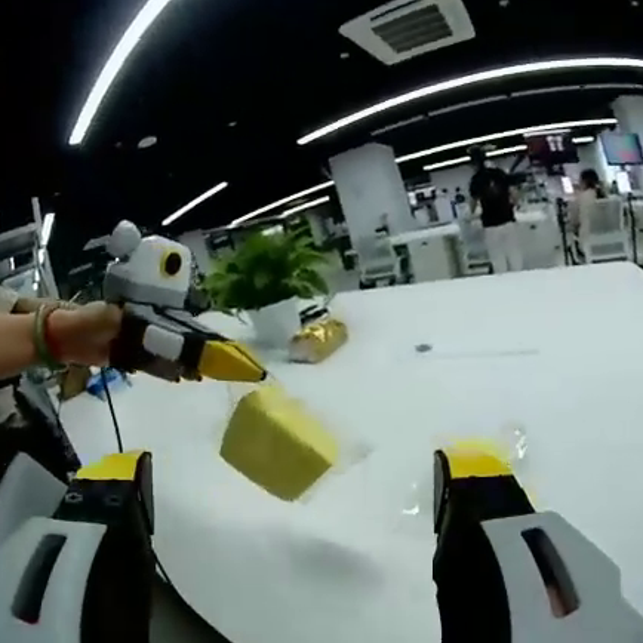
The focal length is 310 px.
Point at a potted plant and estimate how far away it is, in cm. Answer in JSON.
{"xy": [262, 279], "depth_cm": 83.6}
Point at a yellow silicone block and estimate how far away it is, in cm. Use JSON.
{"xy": [271, 442], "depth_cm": 22.7}
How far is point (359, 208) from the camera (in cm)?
526.8
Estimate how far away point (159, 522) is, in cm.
32.8
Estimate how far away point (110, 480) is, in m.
0.077
